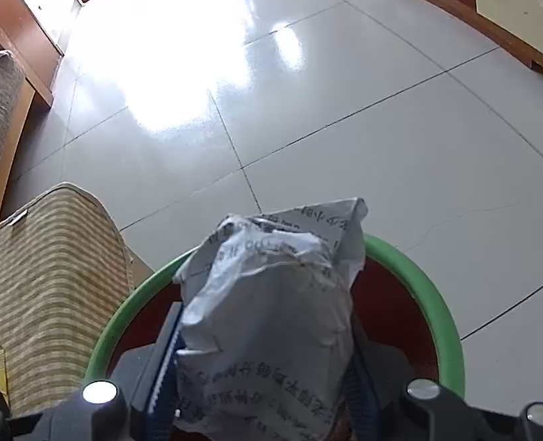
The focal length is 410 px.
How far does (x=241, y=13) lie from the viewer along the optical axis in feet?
5.145

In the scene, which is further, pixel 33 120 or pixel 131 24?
pixel 131 24

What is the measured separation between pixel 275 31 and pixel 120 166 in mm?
721

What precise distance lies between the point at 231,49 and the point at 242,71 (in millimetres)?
185

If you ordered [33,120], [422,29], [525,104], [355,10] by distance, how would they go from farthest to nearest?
[33,120] → [355,10] → [422,29] → [525,104]

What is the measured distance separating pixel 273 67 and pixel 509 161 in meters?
0.769

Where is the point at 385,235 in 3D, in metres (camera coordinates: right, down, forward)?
(0.216, 0.028, 0.757)

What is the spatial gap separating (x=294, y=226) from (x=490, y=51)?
3.718 ft

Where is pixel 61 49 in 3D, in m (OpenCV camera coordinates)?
(-1.314, -1.063, 2.168)

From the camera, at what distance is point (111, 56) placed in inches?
70.83

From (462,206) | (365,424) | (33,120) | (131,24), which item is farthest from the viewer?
(131,24)

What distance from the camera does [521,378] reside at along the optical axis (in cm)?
52.0

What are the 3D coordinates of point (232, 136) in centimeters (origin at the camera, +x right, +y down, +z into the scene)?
(-10.4, -22.5, 108.3)

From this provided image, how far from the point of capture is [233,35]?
1.457m

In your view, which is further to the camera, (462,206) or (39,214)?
(462,206)

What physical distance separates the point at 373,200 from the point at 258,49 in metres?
0.788

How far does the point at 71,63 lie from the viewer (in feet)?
6.517

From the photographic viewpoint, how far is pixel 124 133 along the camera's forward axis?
130.2 cm

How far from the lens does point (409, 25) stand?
113.0cm

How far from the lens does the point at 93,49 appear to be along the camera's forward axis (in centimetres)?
197.9

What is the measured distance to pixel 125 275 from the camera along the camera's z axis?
1.360 feet

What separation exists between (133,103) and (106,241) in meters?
1.139

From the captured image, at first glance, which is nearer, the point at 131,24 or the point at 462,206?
the point at 462,206
